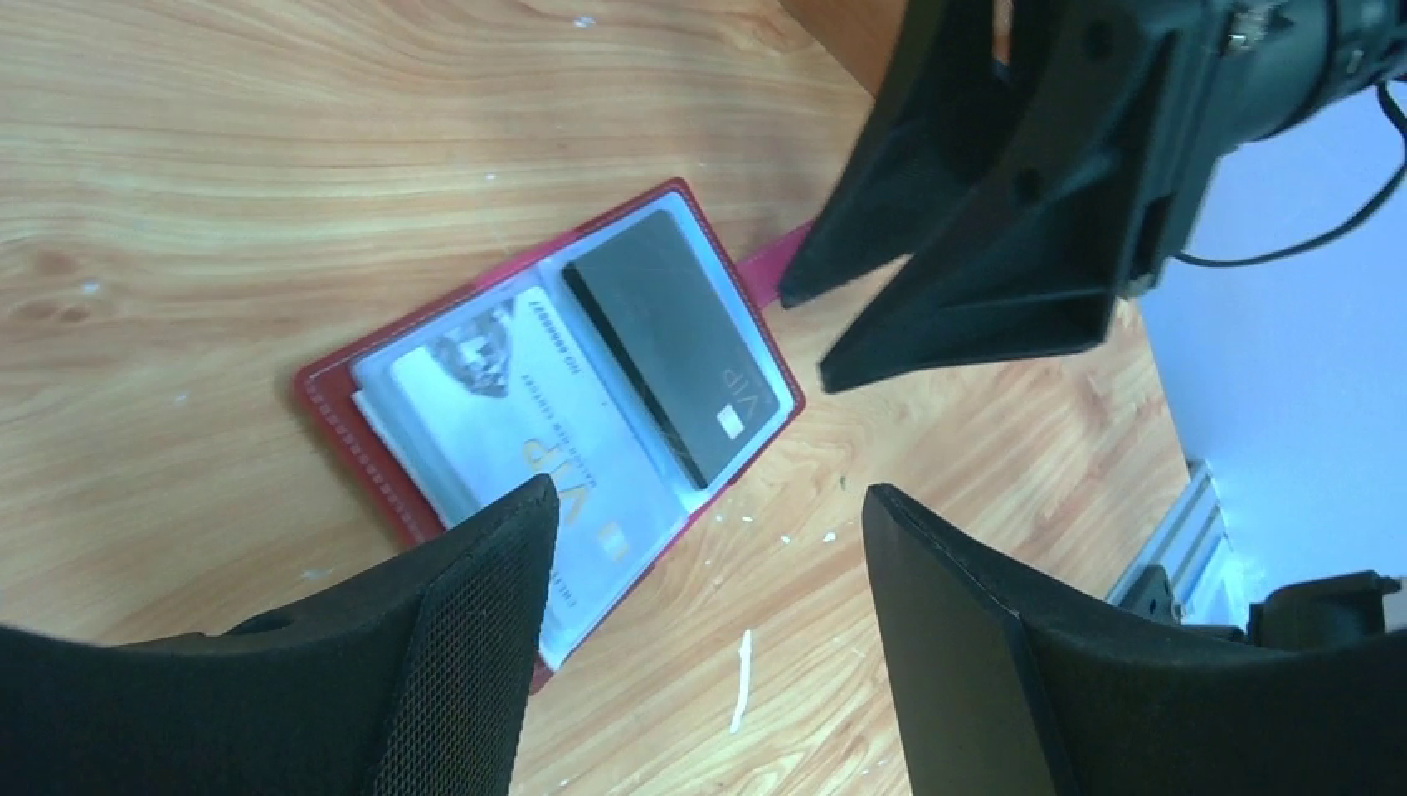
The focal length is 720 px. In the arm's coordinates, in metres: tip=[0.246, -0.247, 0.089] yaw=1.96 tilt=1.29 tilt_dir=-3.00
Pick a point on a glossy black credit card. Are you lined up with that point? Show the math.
Glossy black credit card: at (637, 281)
Going straight down, the gripper lands at: (531, 533)
Offset right in the picture ≈ 0.020 m
Offset up in the picture ≈ 0.084 m
Picture right, in the arm's axes = (cos(yaw), sin(yaw)) = (cos(1.96), sin(1.96)) = (-0.379, 0.925)
Picture up, in the arm's axes = (-sin(yaw), cos(yaw)) = (-0.925, -0.379)
Move = offset right × picture right + offset up × picture up = 0.020 × (-0.379, 0.925) + 0.084 × (-0.925, -0.379) = (-0.085, -0.013) m
New position = tip + move = (0.246, -0.247) + (-0.085, -0.013) = (0.161, -0.260) m
Length of the move = √((-0.085)² + (-0.013)²) = 0.086 m
Lined up (within 0.02 m)? 0.086 ≥ 0.02, so no
